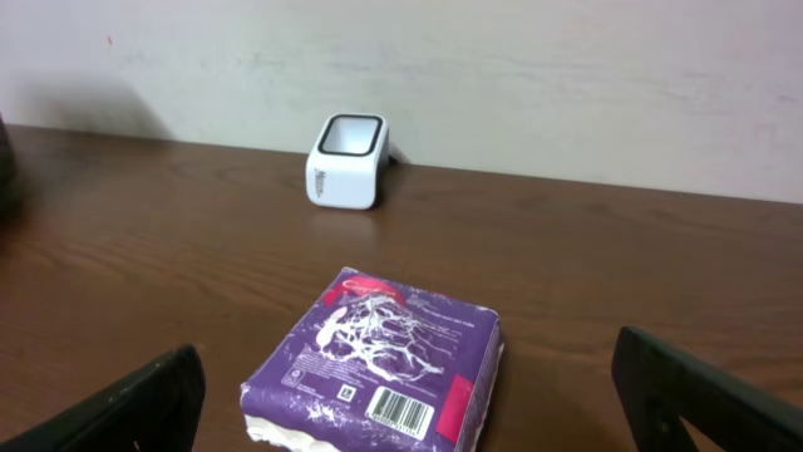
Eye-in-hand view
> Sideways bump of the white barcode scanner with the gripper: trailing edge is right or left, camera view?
Right.
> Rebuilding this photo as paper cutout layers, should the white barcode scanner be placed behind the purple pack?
Yes.
